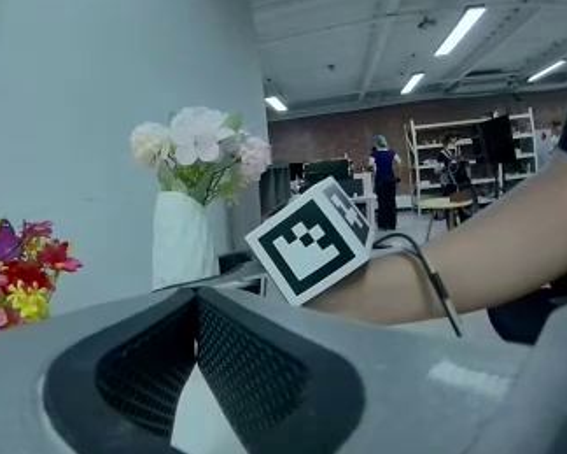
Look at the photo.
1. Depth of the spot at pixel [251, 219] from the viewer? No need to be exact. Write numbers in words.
forty-six inches
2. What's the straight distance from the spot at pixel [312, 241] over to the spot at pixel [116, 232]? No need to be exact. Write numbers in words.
twenty-one inches
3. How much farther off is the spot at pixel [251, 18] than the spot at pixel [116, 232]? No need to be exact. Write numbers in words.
forty-eight inches
